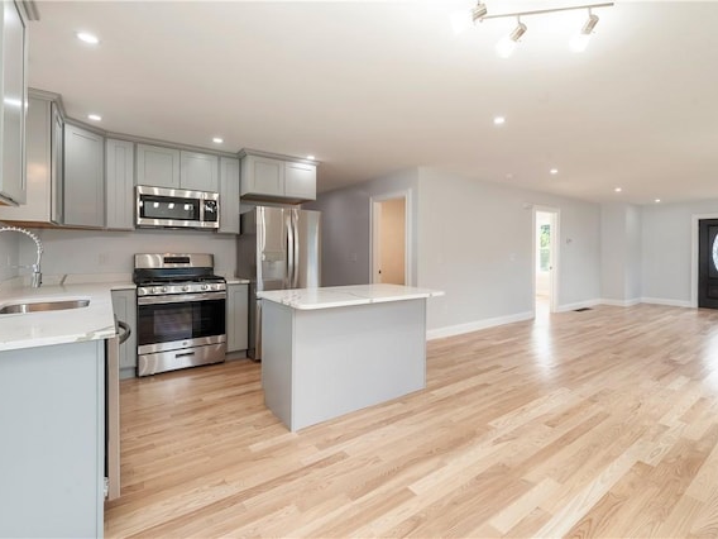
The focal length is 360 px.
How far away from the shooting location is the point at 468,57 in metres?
2.19

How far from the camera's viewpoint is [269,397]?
9.27 ft

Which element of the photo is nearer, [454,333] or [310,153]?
[310,153]

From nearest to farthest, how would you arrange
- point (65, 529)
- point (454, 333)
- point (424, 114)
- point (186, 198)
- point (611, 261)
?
point (65, 529) → point (424, 114) → point (186, 198) → point (454, 333) → point (611, 261)

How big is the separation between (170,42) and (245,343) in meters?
2.98

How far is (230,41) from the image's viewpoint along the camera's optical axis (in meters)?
2.08

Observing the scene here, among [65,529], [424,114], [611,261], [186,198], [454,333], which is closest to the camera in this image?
[65,529]

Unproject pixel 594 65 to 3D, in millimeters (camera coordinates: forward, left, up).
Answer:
(2246, -1481, 1282)

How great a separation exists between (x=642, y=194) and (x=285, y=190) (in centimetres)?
680

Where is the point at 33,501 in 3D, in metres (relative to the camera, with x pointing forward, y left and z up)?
(1.33, 1.17, -0.84)

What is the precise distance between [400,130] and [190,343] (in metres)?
3.01

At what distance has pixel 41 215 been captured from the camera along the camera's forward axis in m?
2.84

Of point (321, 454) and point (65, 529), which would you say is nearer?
point (65, 529)

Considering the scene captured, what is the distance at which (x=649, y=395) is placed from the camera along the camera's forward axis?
3043 mm

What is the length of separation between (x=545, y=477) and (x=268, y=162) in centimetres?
396

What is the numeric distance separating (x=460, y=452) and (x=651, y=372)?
2737mm

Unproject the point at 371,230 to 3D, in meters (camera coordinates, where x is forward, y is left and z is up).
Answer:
(5.68, -0.19, 0.61)

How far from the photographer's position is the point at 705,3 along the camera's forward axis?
169cm

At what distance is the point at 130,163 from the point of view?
3752 mm

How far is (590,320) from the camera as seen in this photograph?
634cm

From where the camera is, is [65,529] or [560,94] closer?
[65,529]

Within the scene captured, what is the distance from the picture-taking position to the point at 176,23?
6.34ft

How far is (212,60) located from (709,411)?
434 centimetres
